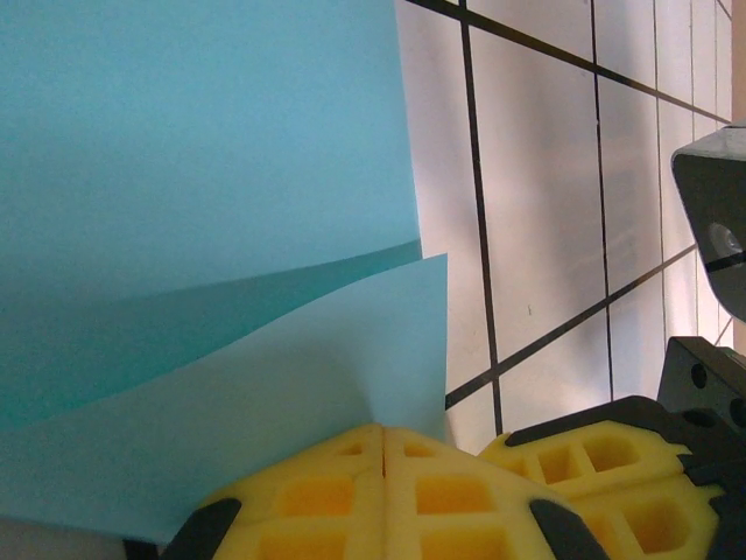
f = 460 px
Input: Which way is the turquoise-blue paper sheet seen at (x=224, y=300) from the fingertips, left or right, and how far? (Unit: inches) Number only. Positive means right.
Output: -1.0
